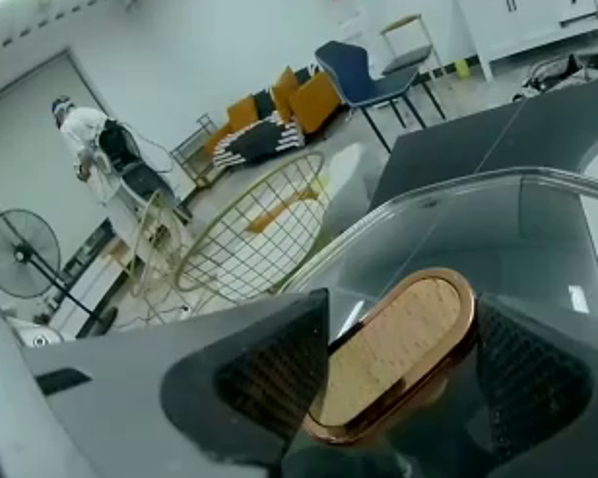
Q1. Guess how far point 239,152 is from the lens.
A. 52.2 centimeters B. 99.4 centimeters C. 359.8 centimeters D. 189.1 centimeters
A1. C. 359.8 centimeters

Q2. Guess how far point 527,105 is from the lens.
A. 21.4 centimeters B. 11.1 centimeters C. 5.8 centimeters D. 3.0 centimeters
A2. A. 21.4 centimeters

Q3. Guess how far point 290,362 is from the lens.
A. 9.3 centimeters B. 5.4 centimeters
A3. A. 9.3 centimeters

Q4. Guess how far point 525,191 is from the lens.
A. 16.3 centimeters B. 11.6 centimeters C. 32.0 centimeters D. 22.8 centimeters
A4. A. 16.3 centimeters

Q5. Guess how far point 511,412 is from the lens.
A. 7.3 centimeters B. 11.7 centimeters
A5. A. 7.3 centimeters

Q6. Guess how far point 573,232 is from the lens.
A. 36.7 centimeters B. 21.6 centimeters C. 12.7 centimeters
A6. C. 12.7 centimeters

